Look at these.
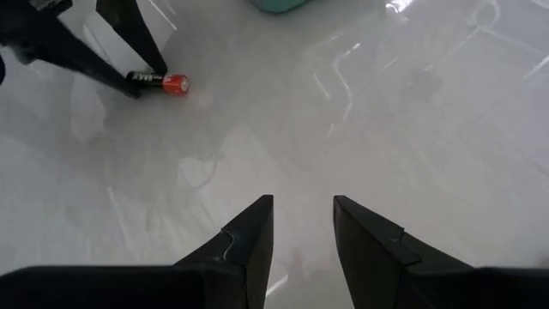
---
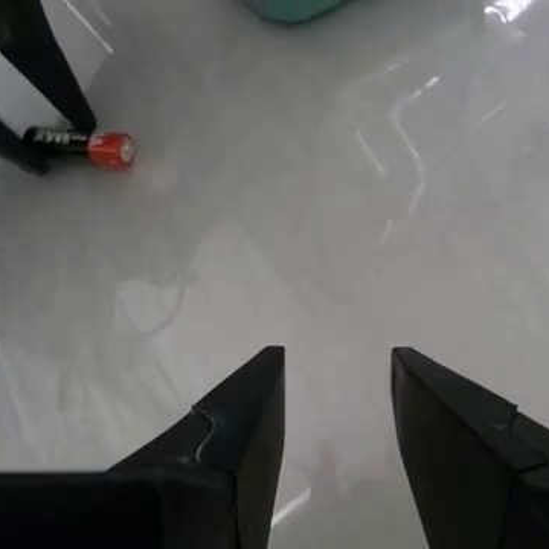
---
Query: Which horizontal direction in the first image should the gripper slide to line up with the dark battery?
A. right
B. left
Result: B
